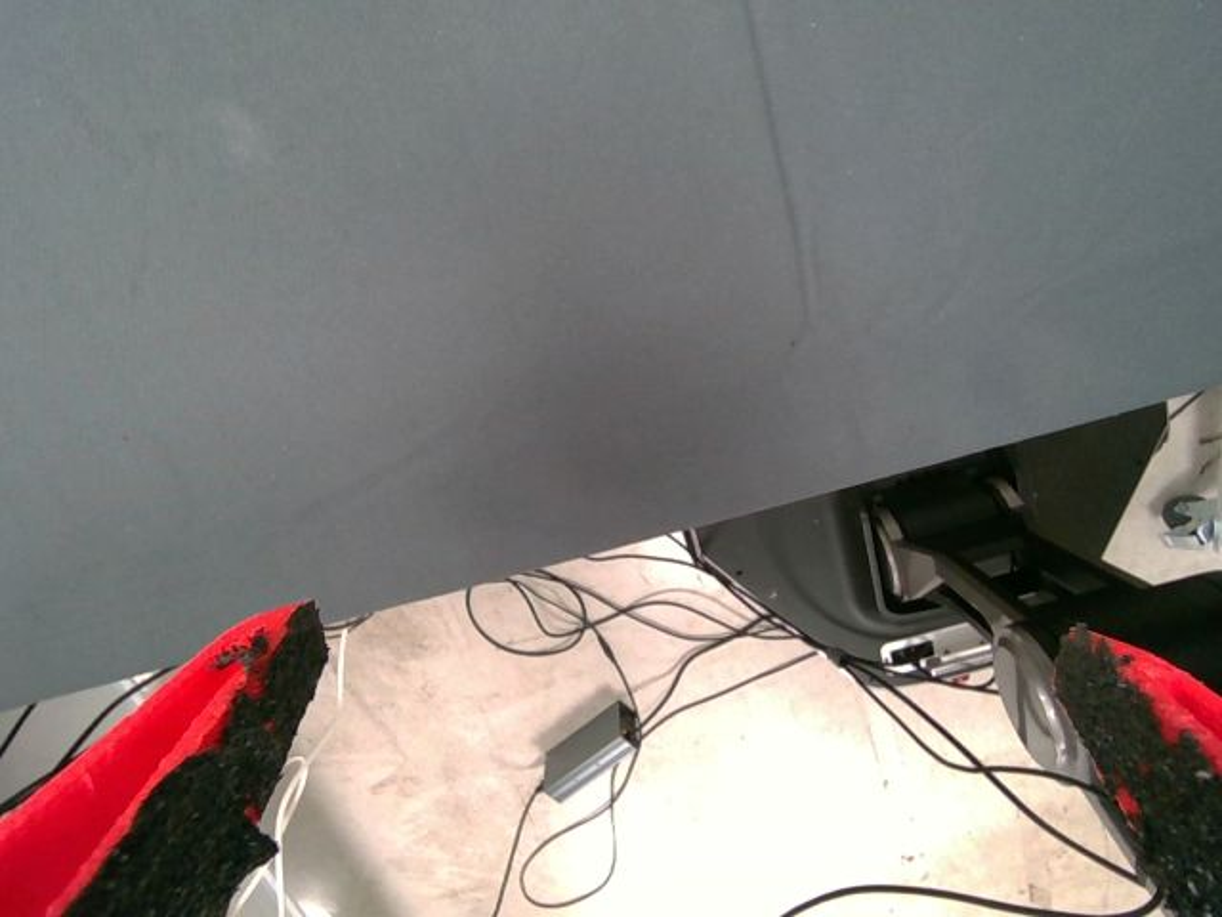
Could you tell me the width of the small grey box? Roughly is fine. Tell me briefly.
Around 11 cm across.
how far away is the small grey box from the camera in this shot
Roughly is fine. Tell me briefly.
Looks like 160 cm.
